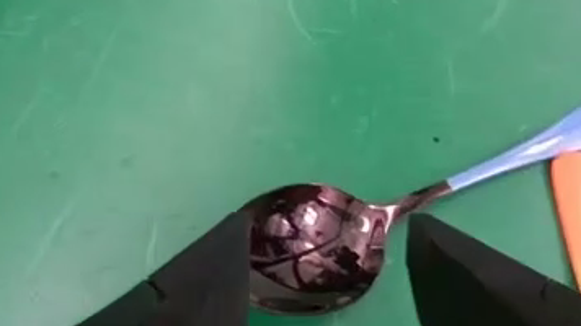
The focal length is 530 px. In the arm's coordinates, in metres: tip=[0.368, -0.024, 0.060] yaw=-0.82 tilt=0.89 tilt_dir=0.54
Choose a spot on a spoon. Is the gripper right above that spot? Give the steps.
Spoon: pixel (317, 229)
Spot straight below the gripper: (295, 272)
Gap right in the picture ~ 0.005 m
Gap up in the picture ~ 0.010 m
Picture right, in the arm's axes = (cos(yaw), sin(yaw)) = (cos(-0.82), sin(-0.82)) = (0.682, -0.731)
Picture up, in the arm's axes = (-sin(yaw), cos(yaw)) = (0.731, 0.682)
Move = gap right * picture right + gap up * picture up = 0.005 * (0.682, -0.731) + 0.010 * (0.731, 0.682) = (0.011, 0.003) m
Goal = tip + move = (0.368, -0.024) + (0.011, 0.003) = (0.379, -0.021) m
Length of the move = sqrt(0.011**2 + 0.003**2) = 0.011 m
Lined up (within 0.02 m)? 0.011 < 0.02, so yes
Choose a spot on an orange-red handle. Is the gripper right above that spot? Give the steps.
Orange-red handle: pixel (575, 170)
Spot straight below the gripper: (295, 272)
Gap right in the picture ~ 0.121 m
Gap up in the picture ~ 0.055 m
Picture right, in the arm's axes = (cos(yaw), sin(yaw)) = (cos(-0.82), sin(-0.82)) = (0.682, -0.731)
Picture up, in the arm's axes = (-sin(yaw), cos(yaw)) = (0.731, 0.682)
Move = gap right * picture right + gap up * picture up = 0.121 * (0.682, -0.731) + 0.055 * (0.731, 0.682) = (0.123, -0.051) m
Goal = tip + move = (0.368, -0.024) + (0.123, -0.051) = (0.491, -0.075) m
Length of the move = sqrt(0.123**2 + (-0.051)**2) = 0.133 m
Lined up (within 0.02 m)? 0.133 >= 0.02, so no
